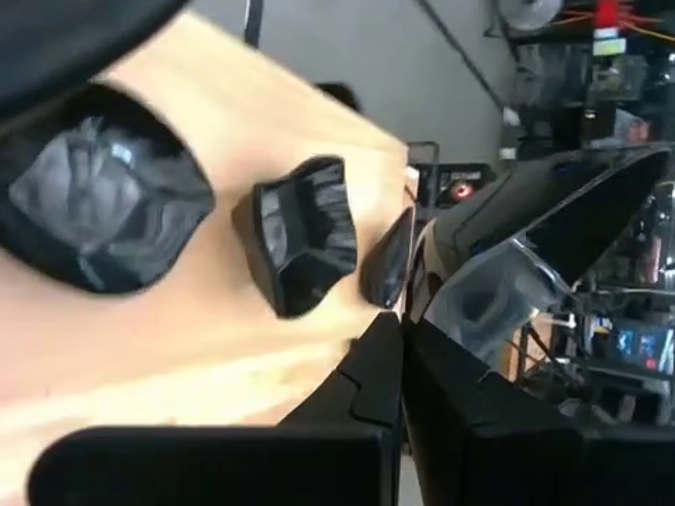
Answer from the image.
Q1. Less than 30 millimeters from the camera: is that where pixel <343, 406> is? Reply YES or NO.
A1. NO

Q2. Say the depth of pixel <38, 142>. Answer in mm.
A2. I'd say 168 millimeters.

Q3. Which is farther from the spot the photo was taken from, pixel <411, 80> or pixel <23, 228>?
A3. I think pixel <411, 80>.

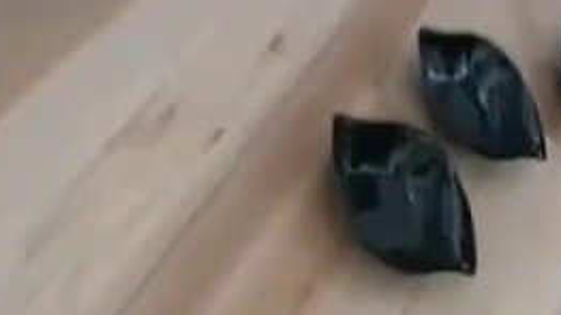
Q4. Less than 200 millimeters from the camera: is that where pixel <337, 193> is? Reply YES or NO.
A4. NO

Q5. Say the depth of pixel <268, 16>. Answer in mm.
A5. I'd say 422 millimeters.

Q6. Which is farther from the spot the photo was taken from, pixel <538, 37> or pixel <305, 301>?
A6. I think pixel <538, 37>.

